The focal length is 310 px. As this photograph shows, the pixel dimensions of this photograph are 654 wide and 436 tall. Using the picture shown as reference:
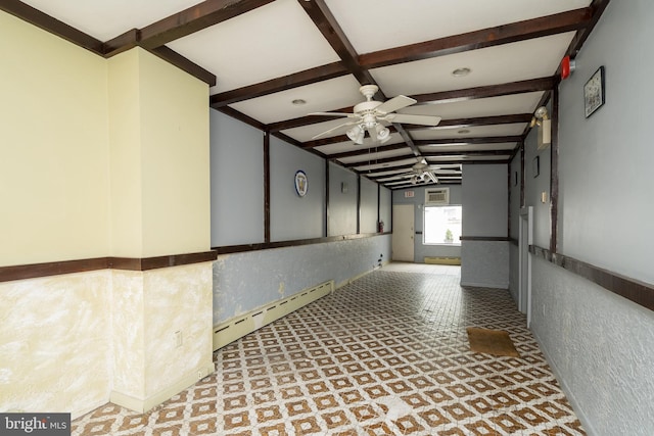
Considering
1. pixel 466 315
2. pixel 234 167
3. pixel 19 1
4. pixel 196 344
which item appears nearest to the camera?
pixel 19 1

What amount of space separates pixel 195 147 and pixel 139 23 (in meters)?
1.00

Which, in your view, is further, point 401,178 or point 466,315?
point 401,178

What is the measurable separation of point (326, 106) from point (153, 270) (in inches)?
107

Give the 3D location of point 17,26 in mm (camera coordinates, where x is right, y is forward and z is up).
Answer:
(-2062, 2086, 1281)

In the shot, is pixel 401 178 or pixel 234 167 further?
pixel 401 178

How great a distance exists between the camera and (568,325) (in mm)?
2674

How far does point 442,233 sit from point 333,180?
602 cm

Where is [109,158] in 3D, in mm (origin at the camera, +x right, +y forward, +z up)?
(-1804, 2598, 492)

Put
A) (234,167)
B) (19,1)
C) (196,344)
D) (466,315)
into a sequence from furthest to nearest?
(466,315) > (234,167) > (196,344) > (19,1)

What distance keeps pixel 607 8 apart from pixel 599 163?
3.23ft

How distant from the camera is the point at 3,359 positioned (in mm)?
2002

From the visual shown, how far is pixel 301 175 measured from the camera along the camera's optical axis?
5.64 m

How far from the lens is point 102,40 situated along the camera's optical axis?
2.52 m

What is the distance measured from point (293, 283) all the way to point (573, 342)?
149 inches

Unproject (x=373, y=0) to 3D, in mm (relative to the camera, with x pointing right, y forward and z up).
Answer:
(311, 2094, 1457)

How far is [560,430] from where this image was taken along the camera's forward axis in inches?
86.9

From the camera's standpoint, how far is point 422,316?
490 centimetres

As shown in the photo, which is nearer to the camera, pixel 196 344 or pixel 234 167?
pixel 196 344

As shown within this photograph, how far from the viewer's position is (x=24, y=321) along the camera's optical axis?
2.09 meters

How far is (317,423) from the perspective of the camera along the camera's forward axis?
229 centimetres

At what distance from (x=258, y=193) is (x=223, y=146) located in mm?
875

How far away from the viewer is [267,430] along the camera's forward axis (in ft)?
7.25
